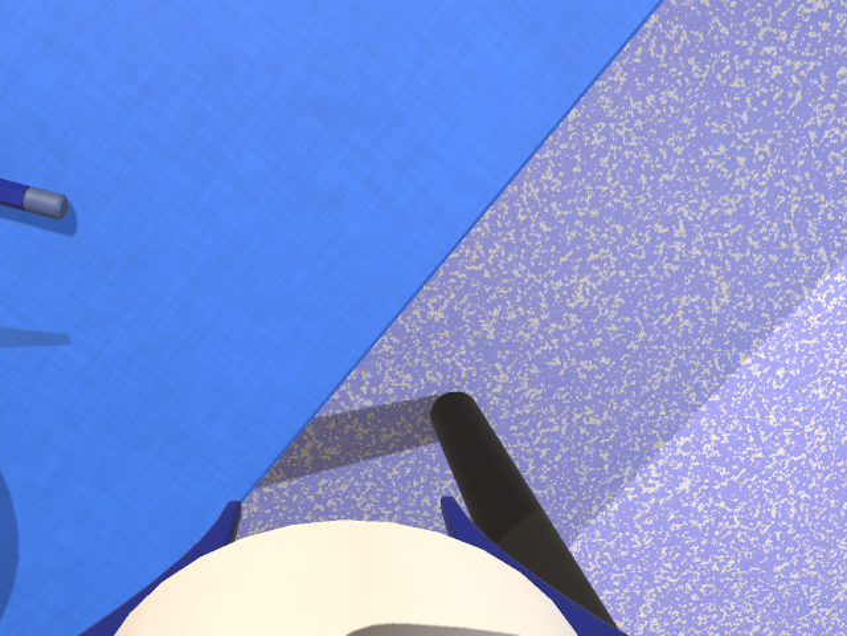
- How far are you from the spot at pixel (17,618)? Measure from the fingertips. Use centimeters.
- 22.7cm
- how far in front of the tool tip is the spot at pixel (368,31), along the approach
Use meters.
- 0.127m
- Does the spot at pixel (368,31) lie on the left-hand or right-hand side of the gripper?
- Right
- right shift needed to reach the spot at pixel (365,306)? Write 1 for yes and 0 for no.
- 1
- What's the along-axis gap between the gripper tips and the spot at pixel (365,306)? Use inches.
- 4.9in
